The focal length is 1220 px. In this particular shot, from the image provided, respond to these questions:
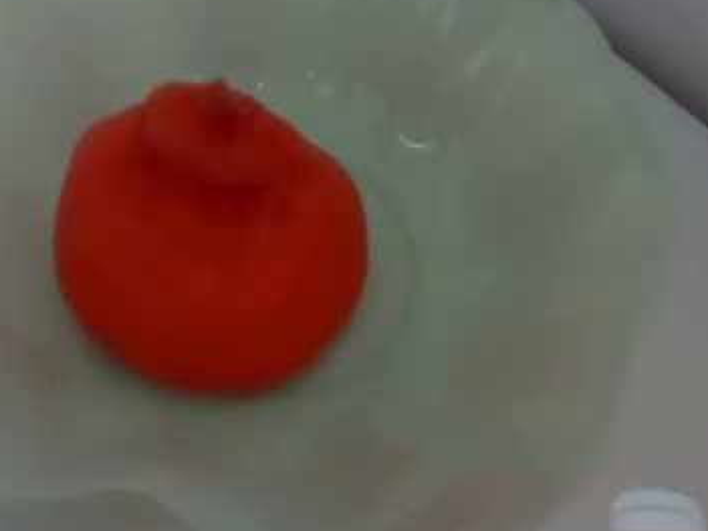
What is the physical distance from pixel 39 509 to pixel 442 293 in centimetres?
12.6

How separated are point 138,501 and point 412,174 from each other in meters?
0.13

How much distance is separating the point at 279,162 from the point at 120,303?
0.06m

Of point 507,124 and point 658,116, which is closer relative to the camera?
point 507,124

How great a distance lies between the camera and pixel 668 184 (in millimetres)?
329

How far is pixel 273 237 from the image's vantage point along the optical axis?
1.013ft

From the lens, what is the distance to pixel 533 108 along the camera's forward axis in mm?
364

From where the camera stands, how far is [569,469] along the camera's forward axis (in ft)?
1.10

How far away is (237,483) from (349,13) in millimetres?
156

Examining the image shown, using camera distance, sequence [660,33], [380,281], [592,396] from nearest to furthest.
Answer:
[592,396]
[380,281]
[660,33]

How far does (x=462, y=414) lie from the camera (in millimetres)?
337

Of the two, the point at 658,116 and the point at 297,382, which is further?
the point at 658,116

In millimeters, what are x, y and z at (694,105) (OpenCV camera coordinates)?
(118, -55, 420)

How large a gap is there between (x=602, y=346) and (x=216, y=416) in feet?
0.34

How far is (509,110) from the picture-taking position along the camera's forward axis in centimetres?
36.9

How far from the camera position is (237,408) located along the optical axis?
0.34m

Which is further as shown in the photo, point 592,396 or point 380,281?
point 380,281

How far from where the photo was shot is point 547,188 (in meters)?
0.35

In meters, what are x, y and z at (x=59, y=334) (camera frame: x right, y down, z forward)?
(-0.082, 0.019, 0.344)

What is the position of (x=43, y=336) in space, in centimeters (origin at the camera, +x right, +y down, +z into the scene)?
(-8.7, 2.0, 34.5)

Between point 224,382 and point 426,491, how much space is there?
0.203 ft

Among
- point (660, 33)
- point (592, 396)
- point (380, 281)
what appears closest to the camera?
point (592, 396)

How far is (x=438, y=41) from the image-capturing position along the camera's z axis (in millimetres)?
385
